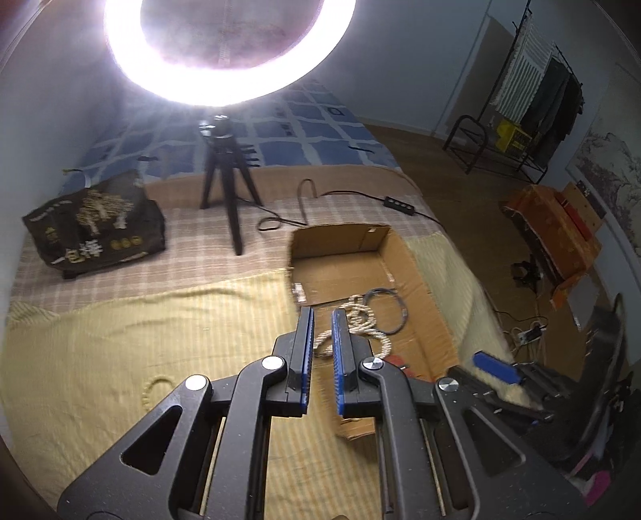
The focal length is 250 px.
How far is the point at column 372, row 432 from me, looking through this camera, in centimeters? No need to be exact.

roughly 19 centimeters

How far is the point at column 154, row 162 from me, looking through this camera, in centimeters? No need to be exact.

roughly 48 centimeters

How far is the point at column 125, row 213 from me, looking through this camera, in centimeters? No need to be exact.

roughly 26 centimeters

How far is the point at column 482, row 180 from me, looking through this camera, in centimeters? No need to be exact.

roughly 156 centimeters

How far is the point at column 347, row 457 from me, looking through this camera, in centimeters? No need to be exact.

roughly 22 centimeters

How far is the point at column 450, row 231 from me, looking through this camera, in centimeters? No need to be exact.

roughly 107 centimeters

